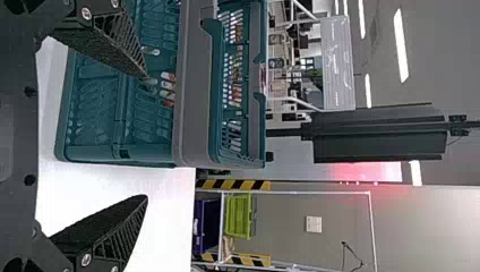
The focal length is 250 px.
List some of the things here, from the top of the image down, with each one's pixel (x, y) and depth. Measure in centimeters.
white metal rack: [339, 88]; 165.4 cm
teal plastic crate: [108, 115]; 33.8 cm
black metal stand: [413, 132]; 134.2 cm
lime green plastic crate: [239, 209]; 190.7 cm
dark blue plastic crate: [207, 212]; 186.7 cm

